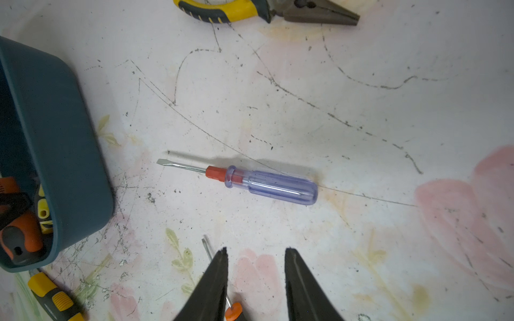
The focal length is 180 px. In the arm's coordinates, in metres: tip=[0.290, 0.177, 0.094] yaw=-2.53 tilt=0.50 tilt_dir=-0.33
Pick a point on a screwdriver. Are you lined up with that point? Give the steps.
Screwdriver: at (290, 188)
Going straight down, the gripper lands at: (281, 208)
Error right in the image ≈ 0.010 m
Error up in the image ≈ 0.023 m
Image right, in the arm's axes = (cos(yaw), sin(yaw)) = (cos(-2.53), sin(-2.53)) = (-0.819, -0.574)
Image up, in the arm's axes = (-sin(yaw), cos(yaw)) = (0.574, -0.819)
Move = error right × image right + error up × image up = 0.010 × (-0.819, -0.574) + 0.023 × (0.574, -0.819) = (0.005, -0.025) m
New position = tip + move = (0.290, 0.177) + (0.005, -0.025) = (0.295, 0.152) m
Length of the move = √(0.005² + (-0.025)²) = 0.025 m
Lined up (within 0.02 m)? 0.025 ≥ 0.02, so no
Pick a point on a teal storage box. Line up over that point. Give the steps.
Teal storage box: at (49, 147)
Going straight down, the gripper lands at: (281, 208)
Error right in the image ≈ -0.228 m
Error up in the image ≈ 0.051 m
Image right, in the arm's axes = (cos(yaw), sin(yaw)) = (cos(-2.53), sin(-2.53)) = (-0.819, -0.574)
Image up, in the arm's axes = (-sin(yaw), cos(yaw)) = (0.574, -0.819)
Move = error right × image right + error up × image up = -0.228 × (-0.819, -0.574) + 0.051 × (0.574, -0.819) = (0.216, 0.089) m
New position = tip + move = (0.290, 0.177) + (0.216, 0.089) = (0.506, 0.266) m
Length of the move = √(0.216² + 0.089²) = 0.234 m
Lined up to begin with (within 0.02 m)? 0.234 ≥ 0.02, so no
